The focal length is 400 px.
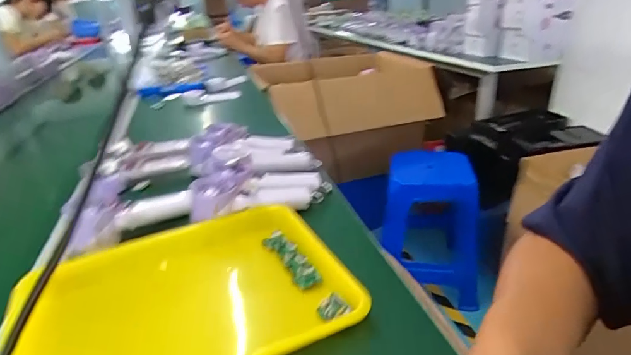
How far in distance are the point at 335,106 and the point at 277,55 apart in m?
0.556

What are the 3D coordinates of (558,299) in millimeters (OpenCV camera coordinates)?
(186, 93, 303)

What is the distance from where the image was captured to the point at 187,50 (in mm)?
1821

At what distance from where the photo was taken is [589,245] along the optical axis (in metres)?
0.306

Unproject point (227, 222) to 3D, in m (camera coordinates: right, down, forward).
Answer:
(-0.122, 0.063, 0.550)

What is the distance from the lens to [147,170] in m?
0.726

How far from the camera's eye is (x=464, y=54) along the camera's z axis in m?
1.657

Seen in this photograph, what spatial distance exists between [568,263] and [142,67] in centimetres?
140.1

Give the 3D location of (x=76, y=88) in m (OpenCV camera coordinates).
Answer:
(-1.221, -0.452, 2.021)

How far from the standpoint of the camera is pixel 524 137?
1.354 metres

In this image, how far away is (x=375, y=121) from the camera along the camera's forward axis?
1.832 meters

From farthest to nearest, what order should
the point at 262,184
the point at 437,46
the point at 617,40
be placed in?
the point at 437,46 > the point at 617,40 > the point at 262,184

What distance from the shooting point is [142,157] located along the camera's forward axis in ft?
2.456

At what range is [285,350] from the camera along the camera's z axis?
1.166 feet

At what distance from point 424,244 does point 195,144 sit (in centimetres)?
114.5

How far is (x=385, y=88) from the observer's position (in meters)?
1.665

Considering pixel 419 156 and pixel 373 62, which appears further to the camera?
pixel 373 62

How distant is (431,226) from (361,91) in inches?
24.23

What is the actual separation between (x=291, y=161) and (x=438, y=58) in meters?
1.146

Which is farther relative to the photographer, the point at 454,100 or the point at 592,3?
the point at 454,100

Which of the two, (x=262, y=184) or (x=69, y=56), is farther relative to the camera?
(x=69, y=56)

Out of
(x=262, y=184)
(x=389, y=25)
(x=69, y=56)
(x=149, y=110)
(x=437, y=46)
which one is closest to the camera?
(x=262, y=184)

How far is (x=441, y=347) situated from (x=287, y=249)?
22.3 cm
